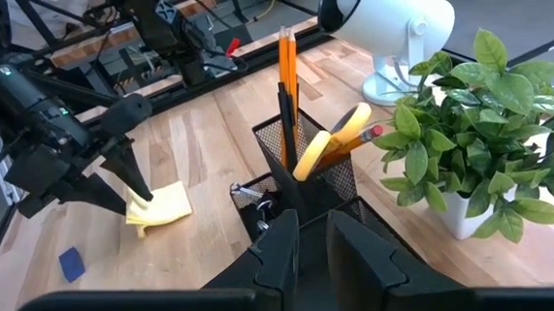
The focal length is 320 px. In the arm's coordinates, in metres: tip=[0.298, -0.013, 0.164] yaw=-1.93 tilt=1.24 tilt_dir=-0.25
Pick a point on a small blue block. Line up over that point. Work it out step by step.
Small blue block: pixel (70, 260)
Where the gripper would land: below the image
Error right in the image ≈ -0.346 m
Error up in the image ≈ 0.153 m
Image right, in the arm's axes = (cos(yaw), sin(yaw)) = (cos(-1.93), sin(-1.93)) = (-0.352, -0.936)
Image up, in the arm's axes = (-sin(yaw), cos(yaw)) = (0.936, -0.352)
Move = error right × image right + error up × image up = -0.346 × (-0.352, -0.936) + 0.153 × (0.936, -0.352) = (0.265, 0.270) m
New position = tip + move = (0.298, -0.013) + (0.265, 0.270) = (0.563, 0.257) m
Distance to move = √(0.265² + 0.270²) = 0.378 m
Lined up already (within 0.02 m)? 0.378 ≥ 0.02, so no
